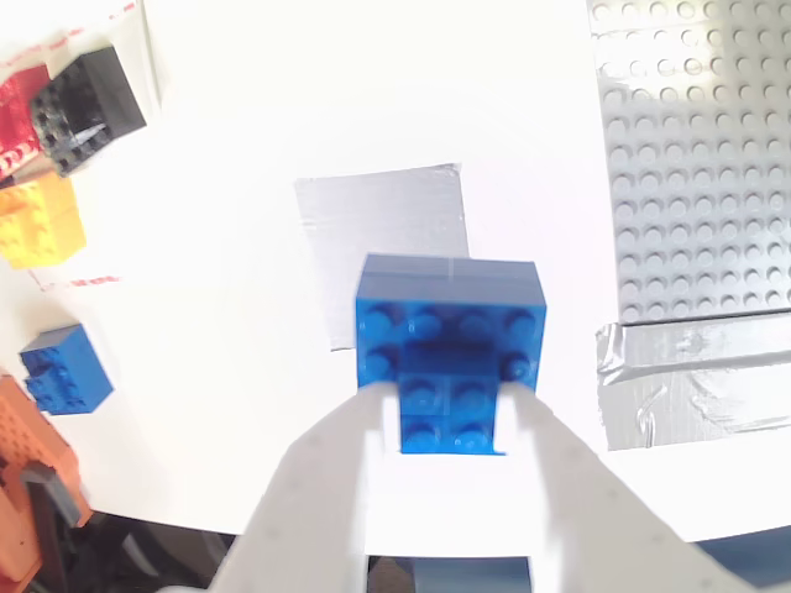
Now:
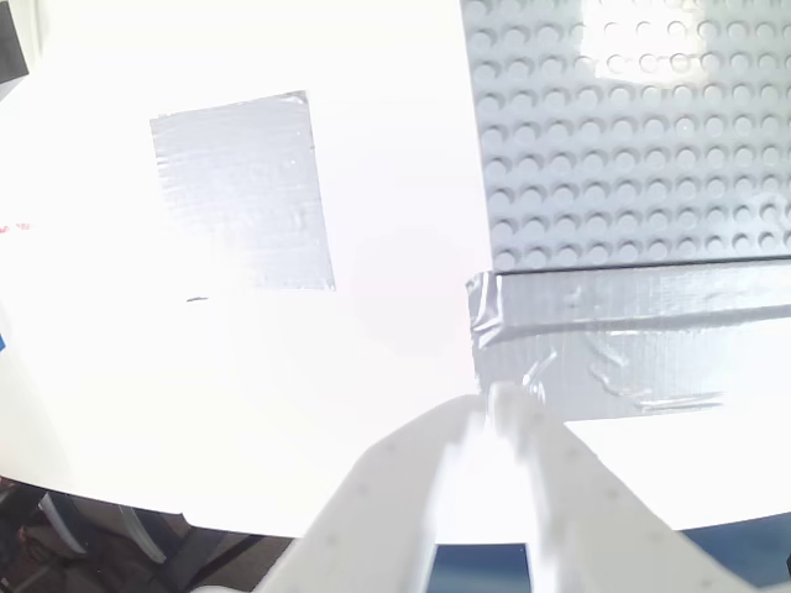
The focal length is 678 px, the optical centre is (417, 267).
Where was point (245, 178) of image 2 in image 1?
[396, 242]
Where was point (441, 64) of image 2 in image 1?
[582, 147]
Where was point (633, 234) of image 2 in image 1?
[733, 290]
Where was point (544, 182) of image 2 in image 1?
[665, 249]
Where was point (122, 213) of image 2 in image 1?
[263, 269]
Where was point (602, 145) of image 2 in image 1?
[712, 217]
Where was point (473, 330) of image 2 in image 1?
[600, 371]
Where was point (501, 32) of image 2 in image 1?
[633, 121]
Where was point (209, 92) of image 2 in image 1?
[360, 161]
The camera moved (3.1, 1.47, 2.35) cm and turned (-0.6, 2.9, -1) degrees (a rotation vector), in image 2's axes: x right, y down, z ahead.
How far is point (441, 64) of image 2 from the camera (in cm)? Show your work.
Match in image 1: (582, 147)
Lens distortion: too large to triangulate
Depth ≈ 15.7 cm
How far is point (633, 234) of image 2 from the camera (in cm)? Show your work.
Match in image 1: (733, 290)
Lens distortion: too large to triangulate
Depth ≈ 16.3 cm
